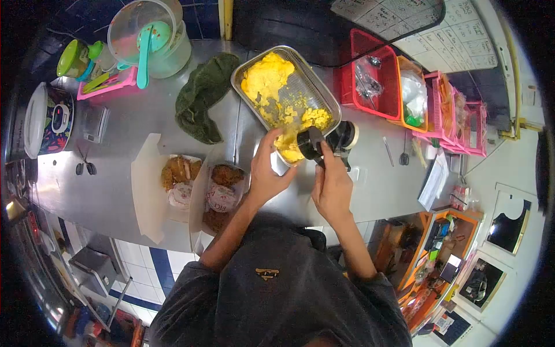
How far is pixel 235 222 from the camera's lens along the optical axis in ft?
1.16

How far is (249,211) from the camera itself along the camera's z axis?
1.174ft

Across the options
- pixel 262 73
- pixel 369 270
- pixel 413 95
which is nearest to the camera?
pixel 369 270

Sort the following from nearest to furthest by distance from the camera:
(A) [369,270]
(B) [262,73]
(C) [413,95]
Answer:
(A) [369,270]
(B) [262,73]
(C) [413,95]

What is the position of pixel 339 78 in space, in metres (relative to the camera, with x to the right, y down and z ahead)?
(0.203, -0.314, 0.513)

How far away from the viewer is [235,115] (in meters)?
0.47

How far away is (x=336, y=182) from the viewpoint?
0.30 meters

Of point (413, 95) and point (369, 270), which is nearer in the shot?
point (369, 270)

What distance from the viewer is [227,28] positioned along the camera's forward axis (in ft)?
1.16

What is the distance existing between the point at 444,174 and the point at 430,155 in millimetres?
285

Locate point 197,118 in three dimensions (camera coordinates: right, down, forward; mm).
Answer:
(-218, -145, 431)

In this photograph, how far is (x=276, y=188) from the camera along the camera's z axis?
1.158 feet

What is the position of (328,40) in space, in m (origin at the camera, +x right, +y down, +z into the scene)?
(0.183, -0.481, 0.502)

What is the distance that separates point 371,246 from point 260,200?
1.92 metres

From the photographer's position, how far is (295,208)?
0.56m

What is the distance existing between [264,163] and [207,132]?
225 mm

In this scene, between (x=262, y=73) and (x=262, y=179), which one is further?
(x=262, y=73)

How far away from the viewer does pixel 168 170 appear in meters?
0.40

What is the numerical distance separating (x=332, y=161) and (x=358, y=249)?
0.21 meters

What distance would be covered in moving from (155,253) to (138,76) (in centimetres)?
168.4

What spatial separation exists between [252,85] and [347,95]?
289mm

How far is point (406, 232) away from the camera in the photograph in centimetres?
127.4
